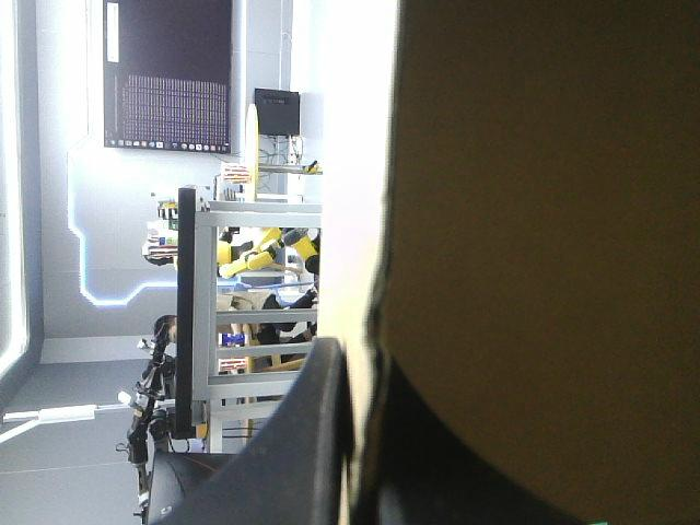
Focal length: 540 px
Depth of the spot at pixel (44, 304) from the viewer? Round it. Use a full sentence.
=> Relative to the camera, the spot at pixel (44, 304) sits at a depth of 5.5 m.
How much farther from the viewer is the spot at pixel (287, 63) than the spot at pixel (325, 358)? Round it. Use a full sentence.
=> The spot at pixel (287, 63) is more remote from the camera than the spot at pixel (325, 358) by 5.6 m.
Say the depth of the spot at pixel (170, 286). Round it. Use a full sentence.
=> The camera is separated from the spot at pixel (170, 286) by 5.7 m.
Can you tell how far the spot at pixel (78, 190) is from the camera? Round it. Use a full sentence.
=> As far as I can tell, the spot at pixel (78, 190) is 5.4 m from the camera.
